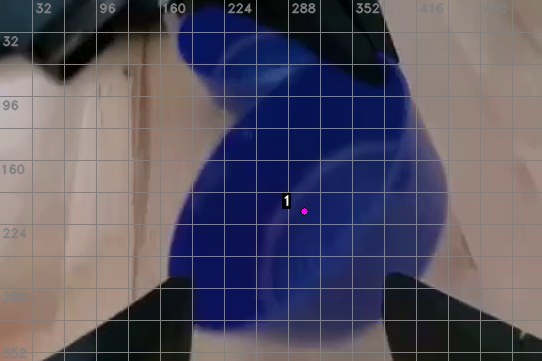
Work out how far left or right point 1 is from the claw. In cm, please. right 1.4 centimetres
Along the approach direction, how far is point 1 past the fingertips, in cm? roughly 10.2 centimetres
